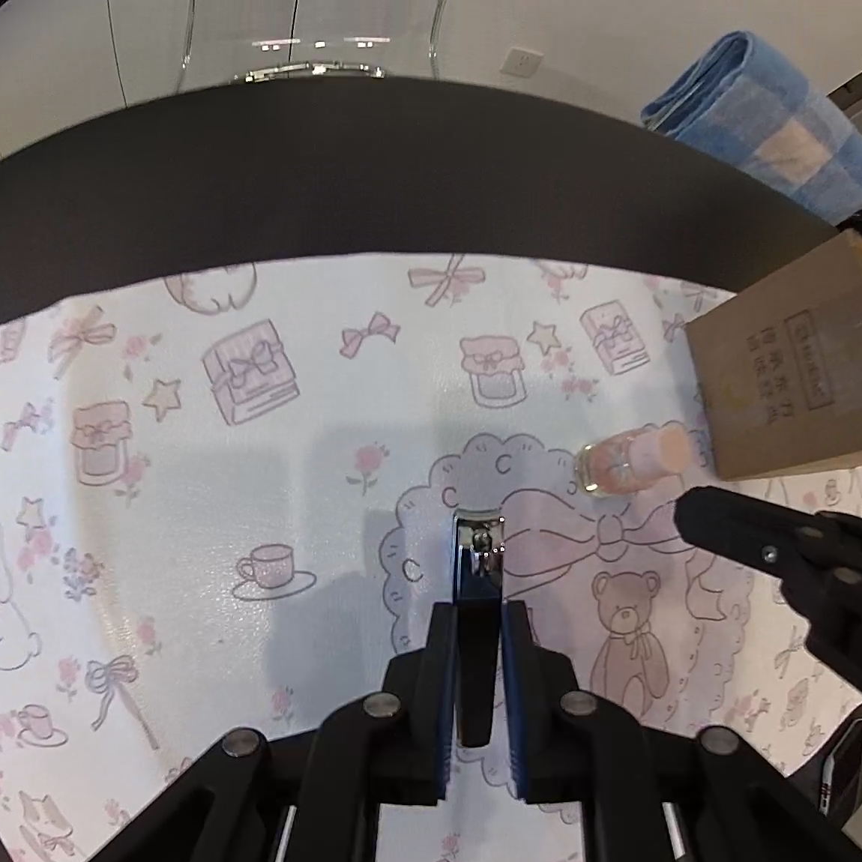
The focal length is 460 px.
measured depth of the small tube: 0.193 m.
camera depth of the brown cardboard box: 0.173 m.
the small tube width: 0.026 m.
